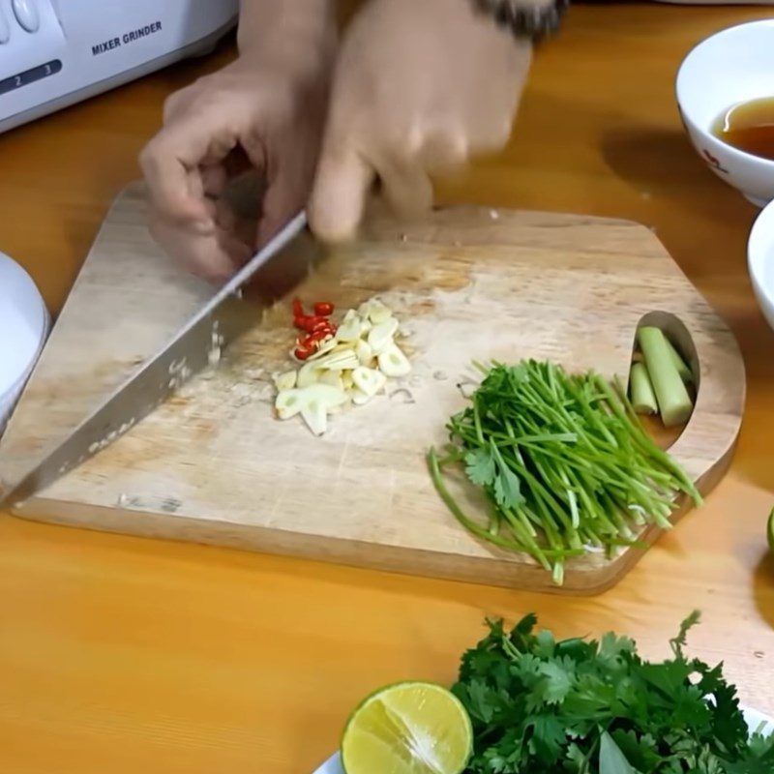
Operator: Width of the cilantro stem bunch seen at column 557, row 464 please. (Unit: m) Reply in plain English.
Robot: The breadth of the cilantro stem bunch seen at column 557, row 464 is about 0.091 metres.
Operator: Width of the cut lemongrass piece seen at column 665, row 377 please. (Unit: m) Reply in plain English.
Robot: The breadth of the cut lemongrass piece seen at column 665, row 377 is about 0.014 metres.
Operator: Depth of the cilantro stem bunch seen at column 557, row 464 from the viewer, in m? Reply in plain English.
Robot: From the lens, the cilantro stem bunch seen at column 557, row 464 is about 0.782 metres away.
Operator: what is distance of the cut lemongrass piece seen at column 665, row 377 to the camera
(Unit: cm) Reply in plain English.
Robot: The estimated depth of the cut lemongrass piece seen at column 665, row 377 from the camera is 83.0 centimetres.
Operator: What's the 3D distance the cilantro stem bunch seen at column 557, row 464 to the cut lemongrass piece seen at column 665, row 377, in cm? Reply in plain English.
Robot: The straight-line distance between the cilantro stem bunch seen at column 557, row 464 and the cut lemongrass piece seen at column 665, row 377 is 8.7 centimetres.
